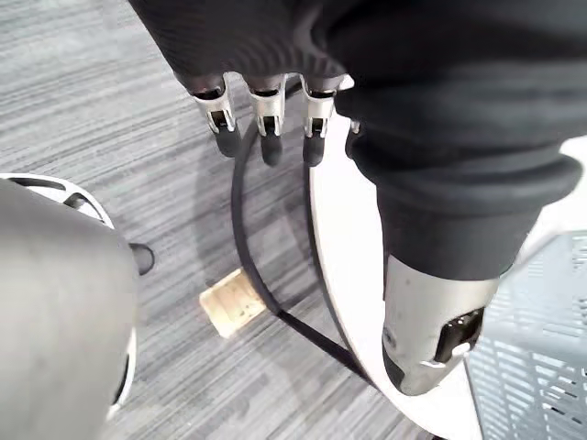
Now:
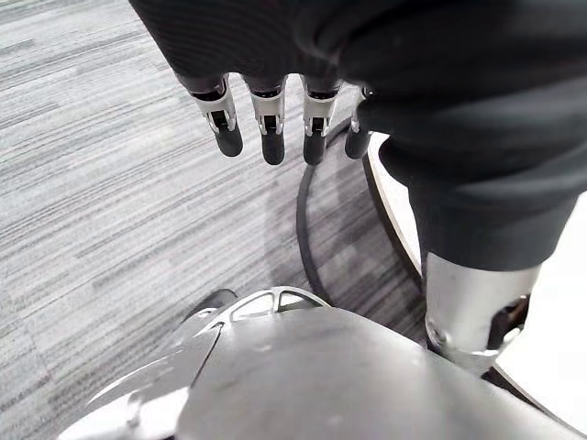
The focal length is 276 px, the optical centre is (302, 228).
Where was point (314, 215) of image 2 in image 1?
[252, 181]
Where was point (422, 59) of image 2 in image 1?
on the gripper
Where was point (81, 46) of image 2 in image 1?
out of view
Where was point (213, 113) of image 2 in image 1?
on the gripper
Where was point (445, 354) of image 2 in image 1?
on the gripper
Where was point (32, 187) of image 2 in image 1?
out of view
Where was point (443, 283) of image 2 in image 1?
on the gripper
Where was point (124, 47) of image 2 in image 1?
out of view
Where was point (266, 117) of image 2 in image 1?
on the gripper
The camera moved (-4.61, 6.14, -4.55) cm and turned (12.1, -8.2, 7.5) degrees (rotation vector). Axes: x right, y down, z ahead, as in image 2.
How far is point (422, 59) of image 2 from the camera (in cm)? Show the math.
In image 1: it moves with the camera, so can't triangulate
Depth by eye ≈ 4.5 cm
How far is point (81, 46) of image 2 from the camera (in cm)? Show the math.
In image 1: out of view, so can't triangulate
Depth by eye ≈ 61.4 cm
